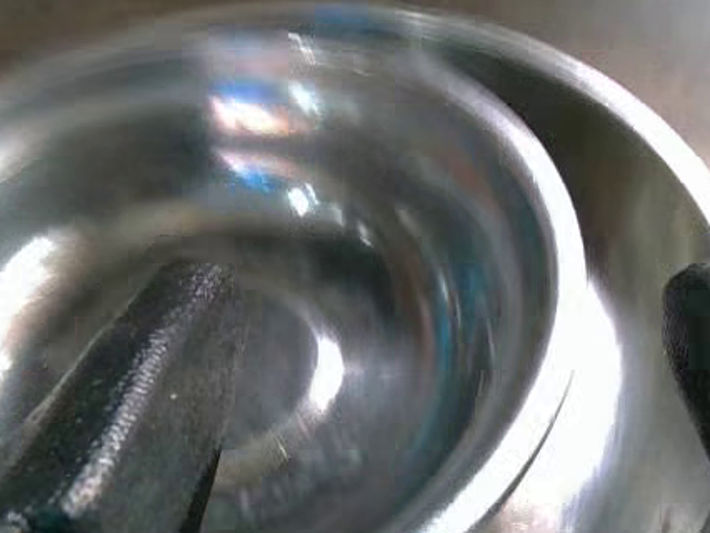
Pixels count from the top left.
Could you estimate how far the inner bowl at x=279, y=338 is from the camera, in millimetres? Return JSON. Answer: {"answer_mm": 160}
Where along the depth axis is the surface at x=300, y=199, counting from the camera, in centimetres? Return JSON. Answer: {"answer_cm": 17.7}
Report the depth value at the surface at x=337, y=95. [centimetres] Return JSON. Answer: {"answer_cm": 17.3}
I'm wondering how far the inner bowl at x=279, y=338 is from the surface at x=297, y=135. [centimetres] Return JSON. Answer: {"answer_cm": 5.4}
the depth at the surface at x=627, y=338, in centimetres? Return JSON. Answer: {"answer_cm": 15.5}
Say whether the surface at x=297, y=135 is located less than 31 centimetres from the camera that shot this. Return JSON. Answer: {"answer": true}
